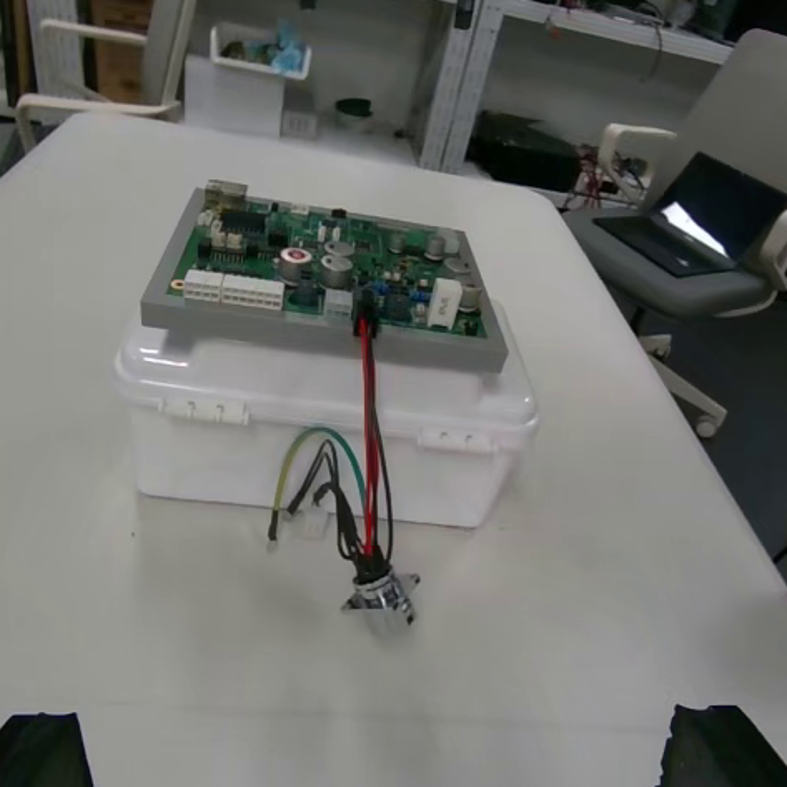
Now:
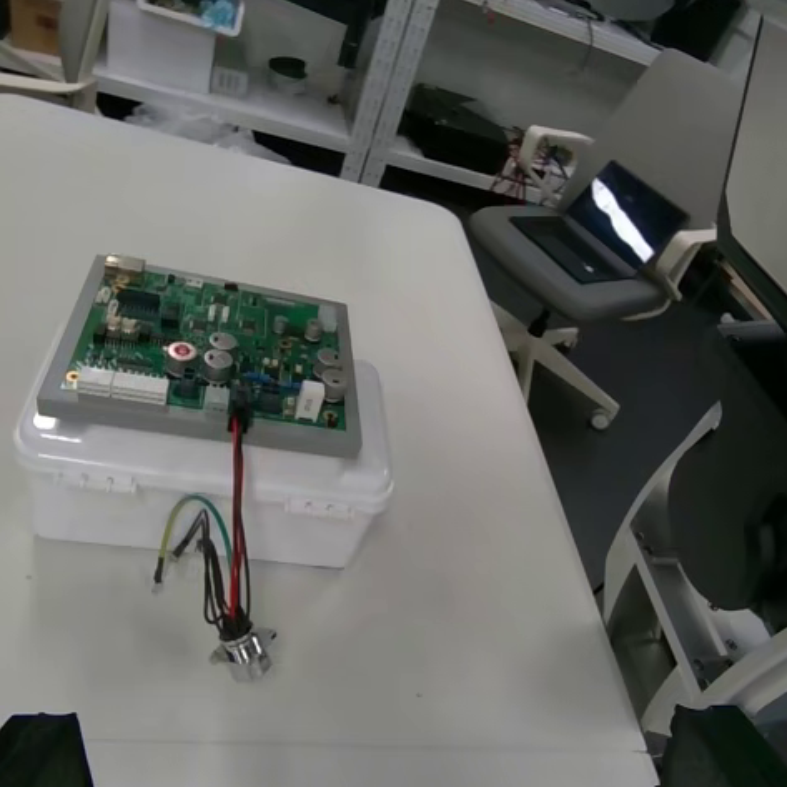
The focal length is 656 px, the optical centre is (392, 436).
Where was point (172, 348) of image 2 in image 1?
[285, 253]
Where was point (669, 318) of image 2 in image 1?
[768, 321]
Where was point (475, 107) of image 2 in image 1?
[542, 127]
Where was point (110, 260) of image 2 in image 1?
[211, 185]
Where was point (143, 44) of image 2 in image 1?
[218, 96]
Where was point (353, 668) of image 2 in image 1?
[505, 635]
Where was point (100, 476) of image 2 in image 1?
[209, 404]
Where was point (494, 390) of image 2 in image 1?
[618, 353]
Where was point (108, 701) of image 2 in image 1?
[225, 666]
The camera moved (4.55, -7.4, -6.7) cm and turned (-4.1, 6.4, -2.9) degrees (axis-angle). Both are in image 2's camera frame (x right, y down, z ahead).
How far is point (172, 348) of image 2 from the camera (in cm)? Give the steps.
Match in image 1: (285, 253)
Lens distortion: small
Without the rotation = (285, 253) rotated by (4.1, -6.4, 2.9) degrees = (216, 189)
Parallax in y = 189 - 348 = -159 px
Pixels from centre = 189 - 436 = -247 px
Depth = (focal length * move down - pixels from centre * move ahead) / parallax = (656 * (-7.4) - (-247) * (-6.7)) / (-159) = (-4854.4 - 1654.9) / (-159) = -6509.3 / (-159) = 40.9 cm
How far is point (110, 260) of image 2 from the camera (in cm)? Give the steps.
Match in image 1: (211, 185)
Lens distortion: small
Without the rotation = (211, 185) rotated by (4.1, -6.4, 2.9) degrees = (137, 107)
Parallax in y = 107 - 260 = -153 px
Pixels from centre = 107 - 436 = -329 px
Depth = (focal length * move down - pixels from centre * move ahead) / parallax = (656 * (-7.4) - (-329) * (-6.7)) / (-153) = (-4854.4 - 2204.3) / (-153) = -7058.7 / (-153) = 46.1 cm
